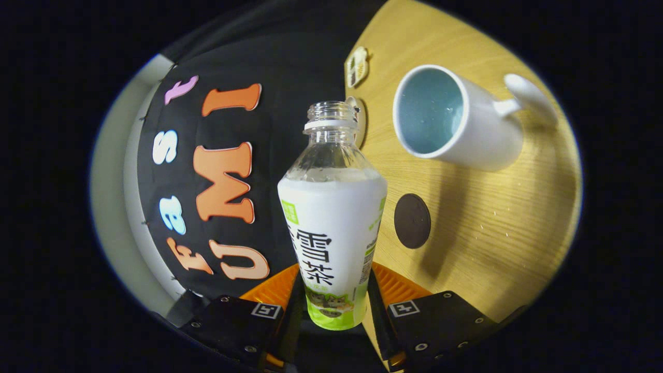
Q: Determine the distance from the bottle at (x=331, y=228) to the dark round coaster at (x=413, y=220).
A: Roughly 25.3 centimeters.
Q: Is the point at (x=263, y=243) at a shallower depth than the dark round coaster at (x=413, y=220)?
A: No.
Q: Range to the bottle at (x=331, y=228)?
A: Roughly 7.9 centimeters.
Q: What is the range offset of the point at (x=210, y=235) behind the point at (x=402, y=225)?
A: Roughly 28.9 centimeters.
Q: please estimate depth for the point at (x=284, y=126)
A: Roughly 57.2 centimeters.
Q: I want to know how far the point at (x=263, y=243) is from the point at (x=402, y=225).
A: Roughly 56.9 centimeters.
